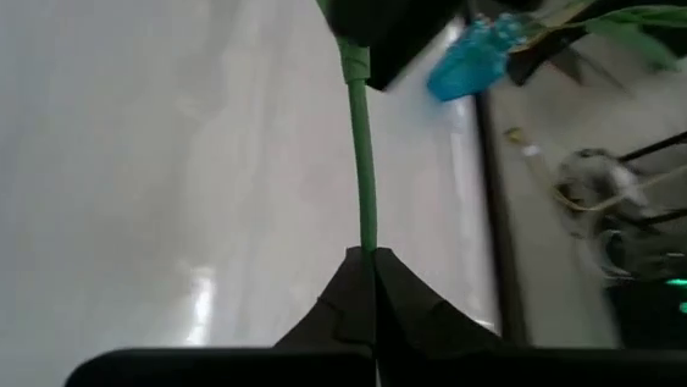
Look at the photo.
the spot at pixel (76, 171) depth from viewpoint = 0.28 m.
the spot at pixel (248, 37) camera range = 0.42 m.
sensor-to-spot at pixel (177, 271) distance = 0.29 m.
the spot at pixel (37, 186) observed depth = 0.26 m.
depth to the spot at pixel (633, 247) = 2.50 m.
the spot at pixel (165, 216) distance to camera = 0.30 m.
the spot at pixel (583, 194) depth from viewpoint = 2.78 m.
